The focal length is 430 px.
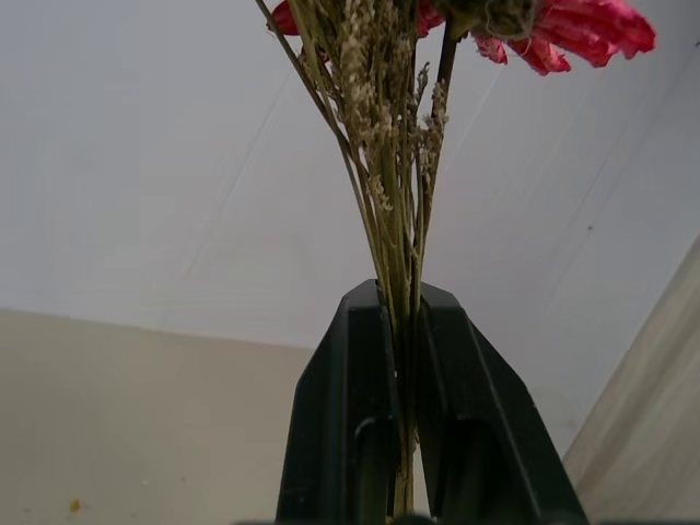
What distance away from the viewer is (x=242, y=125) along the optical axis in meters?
0.510

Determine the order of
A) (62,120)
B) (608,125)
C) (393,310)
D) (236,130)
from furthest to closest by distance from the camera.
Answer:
(608,125) → (236,130) → (62,120) → (393,310)

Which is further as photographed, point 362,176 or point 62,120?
point 62,120

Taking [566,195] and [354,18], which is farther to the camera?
[566,195]

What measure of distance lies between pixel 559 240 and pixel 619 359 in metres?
0.431

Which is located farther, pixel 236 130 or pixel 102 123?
pixel 236 130

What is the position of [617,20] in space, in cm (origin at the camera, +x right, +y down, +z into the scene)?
(5.1, -4.6, 8.1)

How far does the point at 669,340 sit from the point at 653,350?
0.039 m

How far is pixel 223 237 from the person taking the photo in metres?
0.560

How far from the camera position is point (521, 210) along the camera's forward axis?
80.9cm

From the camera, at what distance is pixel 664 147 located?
2.909 feet

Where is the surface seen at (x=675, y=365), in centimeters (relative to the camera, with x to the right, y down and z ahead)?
(68.6, 21.6, 89.7)

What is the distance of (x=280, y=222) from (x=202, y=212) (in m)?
0.118

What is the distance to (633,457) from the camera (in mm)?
912

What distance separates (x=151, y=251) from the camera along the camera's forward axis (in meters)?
0.501

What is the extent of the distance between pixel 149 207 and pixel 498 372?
48.6cm

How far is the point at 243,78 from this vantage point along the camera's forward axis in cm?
48.5

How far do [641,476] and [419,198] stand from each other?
110.8cm

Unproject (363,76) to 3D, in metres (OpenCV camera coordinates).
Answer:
(0.003, -0.036, 0.082)

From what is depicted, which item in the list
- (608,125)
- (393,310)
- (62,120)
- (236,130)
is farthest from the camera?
(608,125)

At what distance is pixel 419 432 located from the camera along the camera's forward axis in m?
0.076

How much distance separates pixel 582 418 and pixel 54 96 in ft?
4.054

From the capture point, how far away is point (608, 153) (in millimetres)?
845
